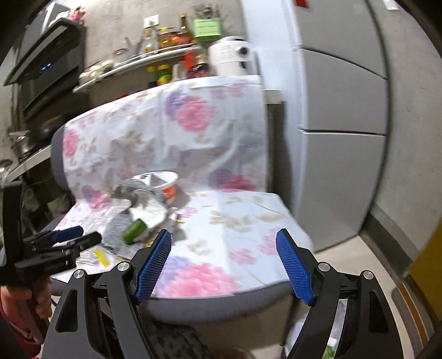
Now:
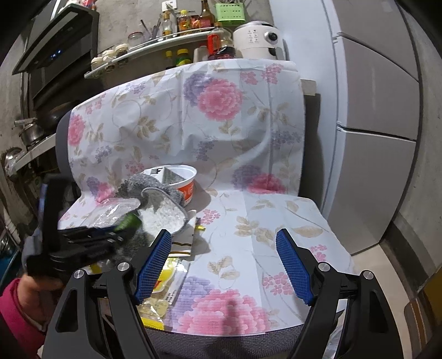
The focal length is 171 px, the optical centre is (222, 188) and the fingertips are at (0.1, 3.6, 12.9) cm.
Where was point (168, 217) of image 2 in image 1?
[154, 213]
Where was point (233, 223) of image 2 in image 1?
[208, 215]
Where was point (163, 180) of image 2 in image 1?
[149, 183]
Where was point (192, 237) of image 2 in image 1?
[173, 227]
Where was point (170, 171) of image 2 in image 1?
[155, 176]
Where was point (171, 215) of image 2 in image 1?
[156, 211]
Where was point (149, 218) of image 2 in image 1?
[138, 215]
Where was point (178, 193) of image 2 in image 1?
[163, 194]
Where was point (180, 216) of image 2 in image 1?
[163, 212]
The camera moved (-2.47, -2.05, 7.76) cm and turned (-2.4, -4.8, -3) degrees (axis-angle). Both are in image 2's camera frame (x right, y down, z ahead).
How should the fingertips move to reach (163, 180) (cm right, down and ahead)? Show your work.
Match in image 1: (149, 183)
Lens distortion: small
Without the rotation = (149, 183) rotated by (2.4, 4.8, 3) degrees = (166, 173)
Parallax in y = 173 - 180 = -7 px, too small to triangulate
Depth by eye ~ 32.0 cm
Right of the camera ~ -11.6 cm
Down from the camera ~ -1.5 cm
From the fingertips = (right, down, depth) - fingertips = (-11.6, -1.5, 32.0) - (0.1, 3.6, 12.9) = (-11.7, -5.1, 19.1) cm
Would closing now pinch that exact spot? no
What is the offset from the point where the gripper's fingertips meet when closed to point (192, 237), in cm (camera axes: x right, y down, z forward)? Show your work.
Match in image 1: (173, 227)
Lens distortion: small
Without the rotation = (173, 227) rotated by (2.4, 4.8, 3) degrees = (187, 217)
Parallax in y = 217 - 237 = -20 px
Pixels from centre = 217 - 188 = 29 px
Depth = (focal length * move down - pixels from centre * move ahead) / parallax = (171 * (-2.05) - 29 * 7.76) / (-20) = (-350.55 - 225.04) / (-20) = -575.59 / (-20) = 28.8 cm
Right of the camera ~ -5.3 cm
Down from the camera ~ 8.6 cm
From the fingertips = (right, down, depth) - fingertips = (-5.3, 8.6, 28.8) - (0.1, 3.6, 12.9) = (-5.4, 5.0, 15.9) cm
Would closing now pinch that exact spot? no
